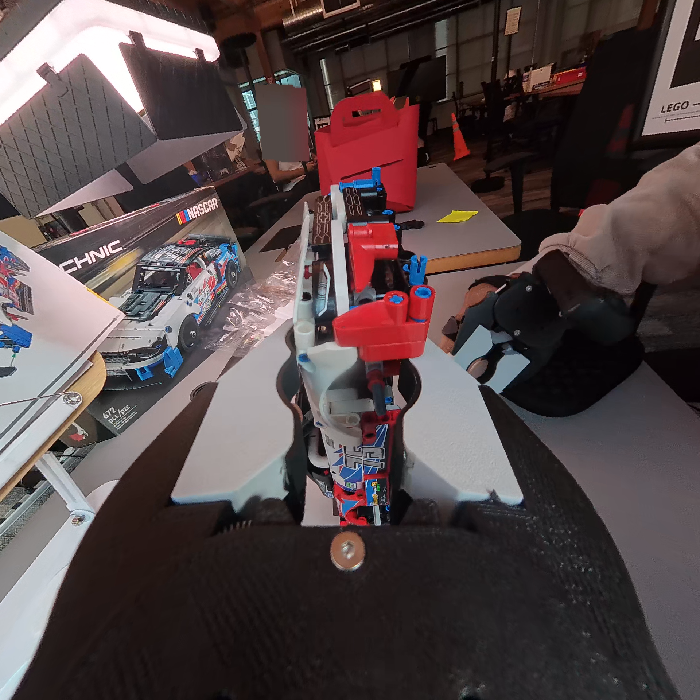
The depth at point (17, 477) is 22.1 cm.
In camera coordinates, point (191, 480) has a depth of 6.5 cm.
The range from the camera to point (501, 184) is 344.9 cm.
The depth offset of point (70, 162) relative to point (654, 510) is 7.1 cm.
Point (77, 498) appears at a camera distance of 31.5 cm.
